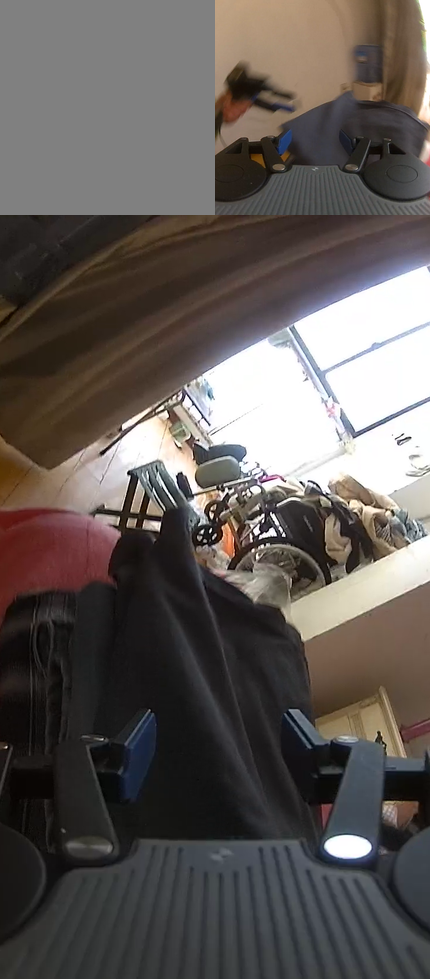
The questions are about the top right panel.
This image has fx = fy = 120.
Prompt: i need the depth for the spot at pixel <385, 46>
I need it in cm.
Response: ~100 cm

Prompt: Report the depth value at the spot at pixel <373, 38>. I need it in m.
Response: ~1.14 m

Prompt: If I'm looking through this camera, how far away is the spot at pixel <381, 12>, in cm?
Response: ~87 cm

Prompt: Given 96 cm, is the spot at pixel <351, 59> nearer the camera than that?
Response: no

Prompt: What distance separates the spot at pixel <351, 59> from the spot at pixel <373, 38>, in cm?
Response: ~37 cm

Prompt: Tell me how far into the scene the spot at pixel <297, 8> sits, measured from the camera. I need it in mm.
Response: ~752 mm

